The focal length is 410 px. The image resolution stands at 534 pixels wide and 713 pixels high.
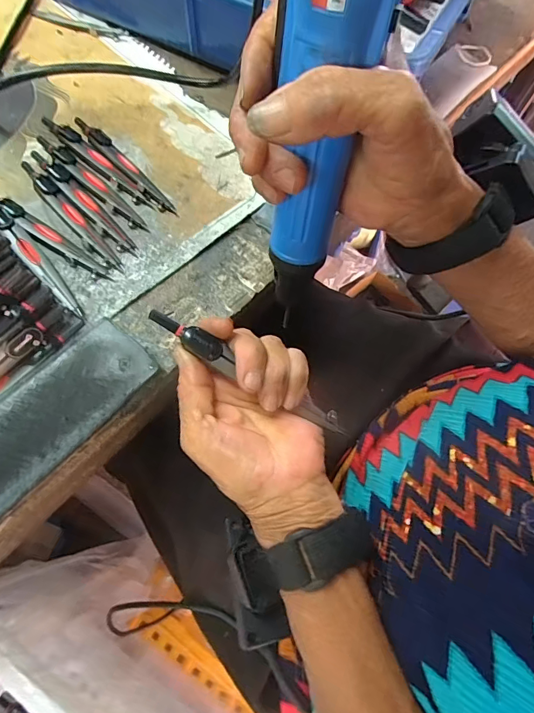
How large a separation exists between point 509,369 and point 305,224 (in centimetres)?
17.0

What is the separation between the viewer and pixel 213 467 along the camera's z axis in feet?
0.710

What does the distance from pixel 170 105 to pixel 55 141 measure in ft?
0.363

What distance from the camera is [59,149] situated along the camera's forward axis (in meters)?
0.345

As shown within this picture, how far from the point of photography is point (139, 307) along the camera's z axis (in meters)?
0.302

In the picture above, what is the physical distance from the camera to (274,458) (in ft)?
0.719

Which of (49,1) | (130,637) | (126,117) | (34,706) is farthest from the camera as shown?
(130,637)

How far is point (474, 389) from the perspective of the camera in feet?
0.852

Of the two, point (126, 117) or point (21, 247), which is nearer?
point (21, 247)

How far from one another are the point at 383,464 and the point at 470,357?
0.173 meters

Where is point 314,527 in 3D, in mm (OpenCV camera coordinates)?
(24, 89, 214)

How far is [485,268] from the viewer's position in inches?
9.12

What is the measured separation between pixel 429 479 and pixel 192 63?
0.438 m

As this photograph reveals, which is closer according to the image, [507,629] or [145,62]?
[507,629]

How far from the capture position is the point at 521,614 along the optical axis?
164 mm

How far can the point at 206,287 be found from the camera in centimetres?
31.5

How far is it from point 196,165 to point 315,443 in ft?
0.881

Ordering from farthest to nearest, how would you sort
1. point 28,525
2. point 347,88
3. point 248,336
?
point 28,525, point 248,336, point 347,88

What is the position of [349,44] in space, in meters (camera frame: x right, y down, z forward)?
(0.029, -0.110, 0.146)

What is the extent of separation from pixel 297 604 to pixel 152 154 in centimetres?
36.1

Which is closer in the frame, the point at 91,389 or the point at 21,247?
the point at 91,389

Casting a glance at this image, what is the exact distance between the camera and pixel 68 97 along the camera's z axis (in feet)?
1.251

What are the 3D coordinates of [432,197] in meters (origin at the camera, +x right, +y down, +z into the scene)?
(0.076, -0.072, 0.189)
